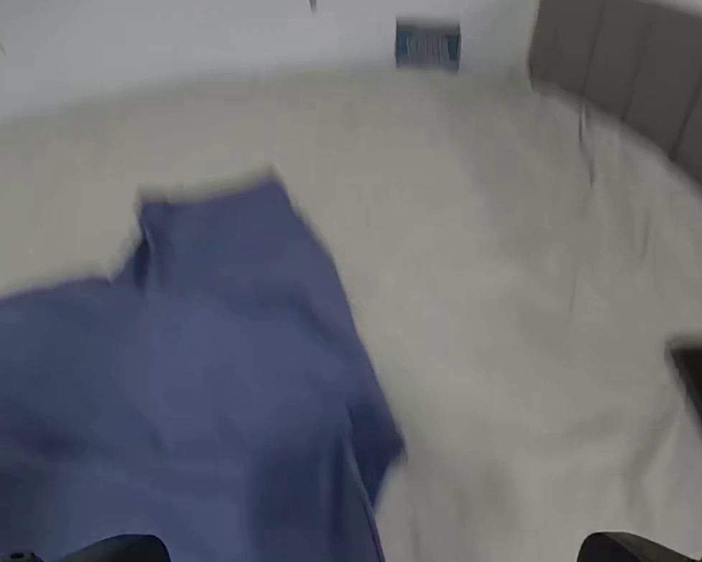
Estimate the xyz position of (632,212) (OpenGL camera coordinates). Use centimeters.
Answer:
(34.4, 9.7, -42.7)

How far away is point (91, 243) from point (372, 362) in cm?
35.0

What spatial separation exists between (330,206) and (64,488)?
0.358m

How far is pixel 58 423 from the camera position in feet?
0.818

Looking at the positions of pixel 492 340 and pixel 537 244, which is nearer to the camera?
pixel 492 340

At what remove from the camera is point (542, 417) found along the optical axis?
25.8cm

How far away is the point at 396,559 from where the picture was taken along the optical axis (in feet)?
0.640

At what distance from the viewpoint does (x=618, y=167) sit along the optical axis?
502 millimetres

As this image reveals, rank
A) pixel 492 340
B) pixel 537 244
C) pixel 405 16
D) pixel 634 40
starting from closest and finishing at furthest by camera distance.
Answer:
pixel 492 340
pixel 537 244
pixel 634 40
pixel 405 16

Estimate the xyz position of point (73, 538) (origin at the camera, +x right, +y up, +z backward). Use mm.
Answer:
(-188, -158, -192)

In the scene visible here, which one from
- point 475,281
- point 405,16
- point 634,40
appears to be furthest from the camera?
point 405,16

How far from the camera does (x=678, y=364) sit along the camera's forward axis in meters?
0.278

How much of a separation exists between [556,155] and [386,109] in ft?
0.948

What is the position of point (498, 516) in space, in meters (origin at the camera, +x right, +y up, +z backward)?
(0.090, -0.142, -0.210)

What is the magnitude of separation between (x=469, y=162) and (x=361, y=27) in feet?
2.345

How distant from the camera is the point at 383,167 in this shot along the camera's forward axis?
502 mm

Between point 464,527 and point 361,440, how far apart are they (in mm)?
85

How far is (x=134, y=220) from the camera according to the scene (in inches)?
17.27

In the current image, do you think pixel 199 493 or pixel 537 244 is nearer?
pixel 199 493

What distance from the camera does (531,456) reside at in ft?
0.779

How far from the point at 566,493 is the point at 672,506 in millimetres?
91

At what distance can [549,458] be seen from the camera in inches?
9.26

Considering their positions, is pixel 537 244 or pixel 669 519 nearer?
pixel 669 519
